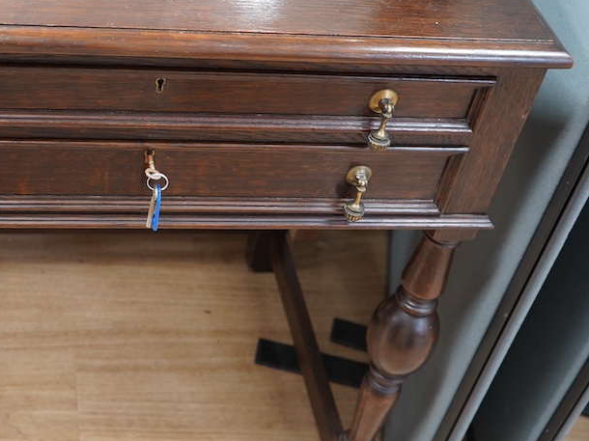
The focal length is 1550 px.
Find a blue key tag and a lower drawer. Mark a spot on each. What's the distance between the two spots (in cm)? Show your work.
Blue key tag: pixel (155, 191), depth ≈ 123.8 cm
Lower drawer: pixel (120, 177), depth ≈ 124.5 cm
Offset in the image plane ≈ 3.1 cm
Depth offset = 124.5 - 123.8 = 0.7 cm
Straight-line distance = √(offset in the image plane² + depth offset²) = √(3.1² + 0.7²) = 3.2 cm
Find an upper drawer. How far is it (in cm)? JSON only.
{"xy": [127, 100], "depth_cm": 119.5}
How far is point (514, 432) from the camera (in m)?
1.567
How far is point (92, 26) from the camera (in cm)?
115.2
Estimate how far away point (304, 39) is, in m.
1.166
